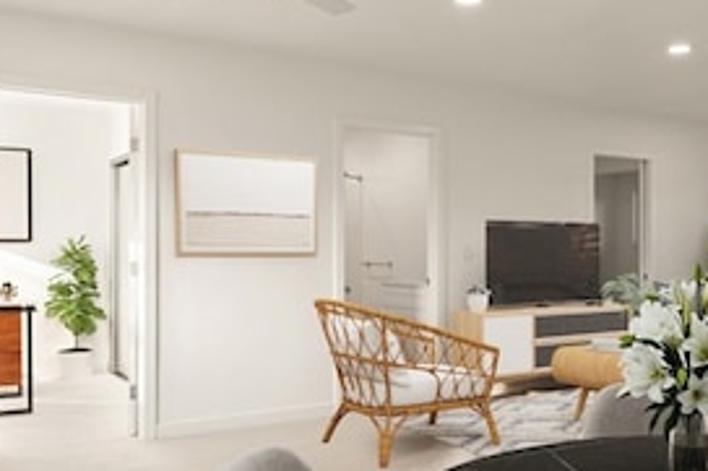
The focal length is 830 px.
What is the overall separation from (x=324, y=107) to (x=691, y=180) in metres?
4.39

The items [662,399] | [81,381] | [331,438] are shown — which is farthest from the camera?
[81,381]

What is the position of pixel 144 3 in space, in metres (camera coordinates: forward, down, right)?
(5.06, -1.29, -1.12)

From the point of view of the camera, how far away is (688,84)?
263 inches

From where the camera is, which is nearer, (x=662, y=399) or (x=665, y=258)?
(x=662, y=399)

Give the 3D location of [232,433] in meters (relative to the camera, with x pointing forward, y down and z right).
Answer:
(5.76, 1.32, -0.77)

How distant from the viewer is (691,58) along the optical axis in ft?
19.0

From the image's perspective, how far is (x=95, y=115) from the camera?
8.82m

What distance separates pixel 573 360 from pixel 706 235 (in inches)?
150

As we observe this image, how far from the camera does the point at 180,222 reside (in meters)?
5.79

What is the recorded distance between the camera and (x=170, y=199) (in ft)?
19.0

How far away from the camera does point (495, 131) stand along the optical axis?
7096 mm

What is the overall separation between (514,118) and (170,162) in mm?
2968

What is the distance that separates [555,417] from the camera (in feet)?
18.6

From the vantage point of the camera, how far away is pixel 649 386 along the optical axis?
1357mm

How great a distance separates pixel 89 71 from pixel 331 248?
1.93 meters

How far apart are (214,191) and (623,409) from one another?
409 centimetres

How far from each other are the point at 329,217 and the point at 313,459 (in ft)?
6.37

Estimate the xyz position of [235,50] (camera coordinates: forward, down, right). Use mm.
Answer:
(5980, -1248, -756)

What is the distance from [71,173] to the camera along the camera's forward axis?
8765mm

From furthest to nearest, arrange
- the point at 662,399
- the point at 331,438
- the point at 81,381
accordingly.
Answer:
the point at 81,381 > the point at 331,438 > the point at 662,399

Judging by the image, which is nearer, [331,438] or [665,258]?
[331,438]

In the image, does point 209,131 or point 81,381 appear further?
point 81,381
